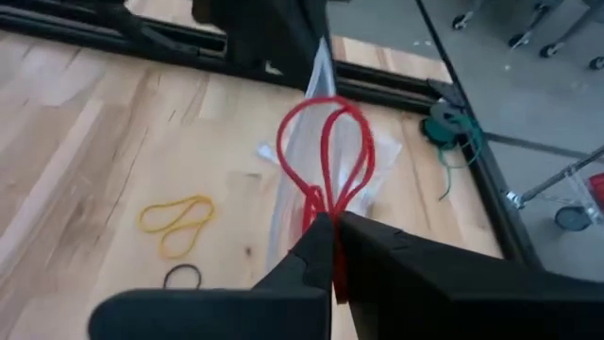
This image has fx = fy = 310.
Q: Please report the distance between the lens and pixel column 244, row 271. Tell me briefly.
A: The camera is 11.9in from pixel column 244, row 271.
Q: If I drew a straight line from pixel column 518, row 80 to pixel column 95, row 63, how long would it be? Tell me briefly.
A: Approximately 112.0in.
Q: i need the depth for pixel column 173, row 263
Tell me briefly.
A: The depth is 11.4in.
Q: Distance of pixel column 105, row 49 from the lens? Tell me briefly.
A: Somewhere near 16.8in.
